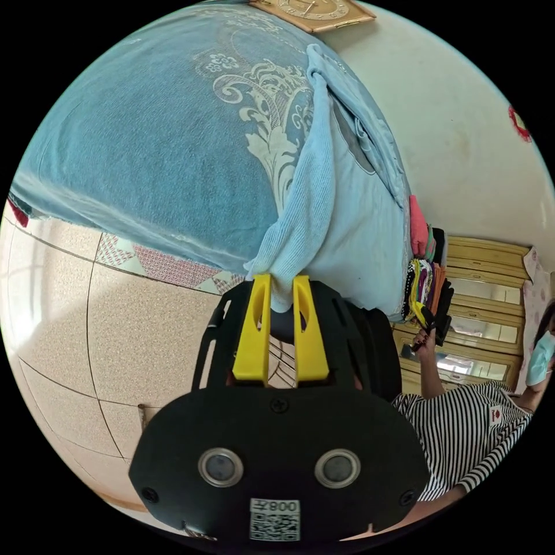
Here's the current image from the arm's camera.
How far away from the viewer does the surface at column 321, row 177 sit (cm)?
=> Maybe 17.4 cm.
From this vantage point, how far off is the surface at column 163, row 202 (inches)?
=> Looks like 4.6 in.
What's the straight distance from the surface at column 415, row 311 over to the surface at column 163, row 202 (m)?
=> Around 1.423 m, point to point.
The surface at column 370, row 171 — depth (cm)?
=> Depth: 38.8 cm.
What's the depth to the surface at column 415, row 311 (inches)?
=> Roughly 36.9 in.
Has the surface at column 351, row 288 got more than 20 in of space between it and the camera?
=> No.
